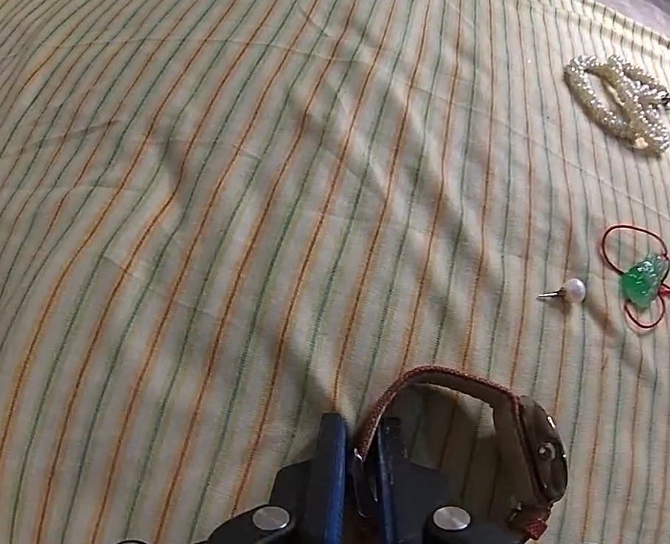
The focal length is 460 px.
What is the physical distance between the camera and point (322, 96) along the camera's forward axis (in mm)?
170

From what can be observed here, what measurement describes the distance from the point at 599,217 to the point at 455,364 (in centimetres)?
9.6

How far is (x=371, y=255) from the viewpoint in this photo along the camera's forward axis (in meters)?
0.144

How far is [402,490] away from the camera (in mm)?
84

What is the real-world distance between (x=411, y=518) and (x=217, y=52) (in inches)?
7.23

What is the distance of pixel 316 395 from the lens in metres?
0.123

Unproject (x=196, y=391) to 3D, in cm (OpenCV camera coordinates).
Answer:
(-3.9, 3.3, 12.0)

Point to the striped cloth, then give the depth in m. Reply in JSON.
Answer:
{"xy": [132, 215], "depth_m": 0.140}

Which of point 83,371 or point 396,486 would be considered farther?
point 83,371

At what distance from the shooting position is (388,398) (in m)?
0.123

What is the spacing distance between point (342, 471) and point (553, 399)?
81 mm

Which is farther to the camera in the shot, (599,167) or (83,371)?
(599,167)

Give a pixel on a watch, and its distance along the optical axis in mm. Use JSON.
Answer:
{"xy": [533, 456], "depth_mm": 107}

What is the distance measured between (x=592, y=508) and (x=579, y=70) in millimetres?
213

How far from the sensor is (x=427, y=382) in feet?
0.410

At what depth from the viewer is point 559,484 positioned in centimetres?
10.2

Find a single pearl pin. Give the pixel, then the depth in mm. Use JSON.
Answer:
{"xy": [566, 292], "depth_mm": 147}

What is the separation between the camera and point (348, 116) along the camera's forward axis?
0.547 ft

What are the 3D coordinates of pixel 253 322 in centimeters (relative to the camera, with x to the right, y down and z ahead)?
(-2.4, 1.4, 13.0)

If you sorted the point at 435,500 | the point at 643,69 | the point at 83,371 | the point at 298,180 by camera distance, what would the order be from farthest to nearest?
the point at 643,69 > the point at 298,180 > the point at 83,371 > the point at 435,500
